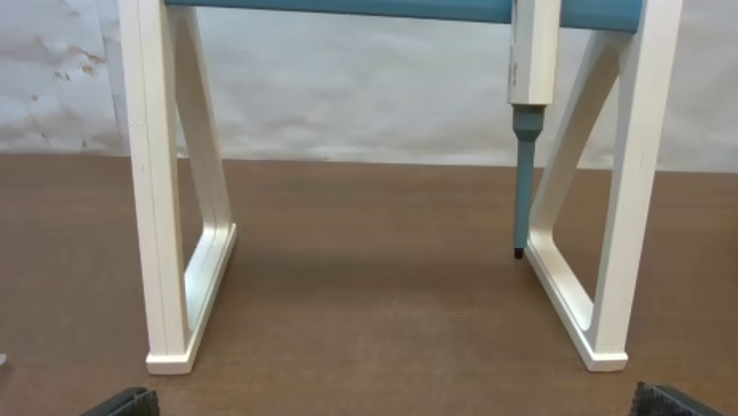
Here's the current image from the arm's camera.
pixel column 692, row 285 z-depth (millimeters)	433
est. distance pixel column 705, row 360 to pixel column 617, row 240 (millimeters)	119
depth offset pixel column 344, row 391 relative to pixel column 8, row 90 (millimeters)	-262
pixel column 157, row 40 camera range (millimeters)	293
